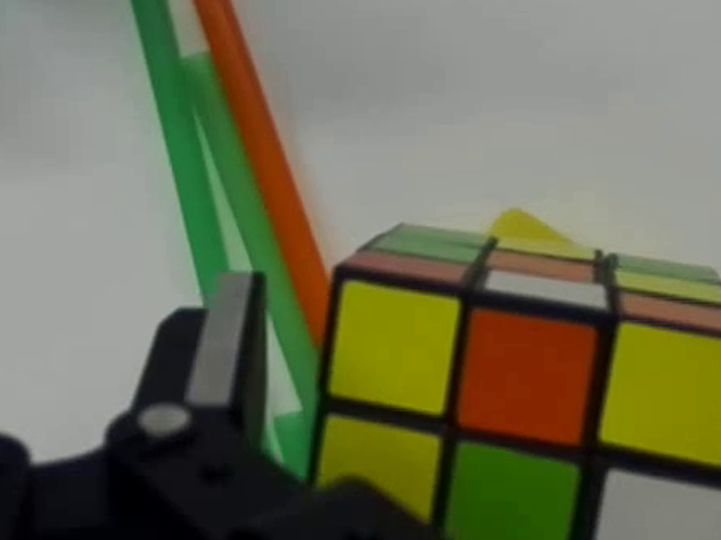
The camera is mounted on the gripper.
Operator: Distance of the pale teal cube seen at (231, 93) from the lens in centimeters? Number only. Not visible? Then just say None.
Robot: None
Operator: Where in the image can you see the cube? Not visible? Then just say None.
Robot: (528, 375)
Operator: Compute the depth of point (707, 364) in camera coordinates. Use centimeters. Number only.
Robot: 15.7
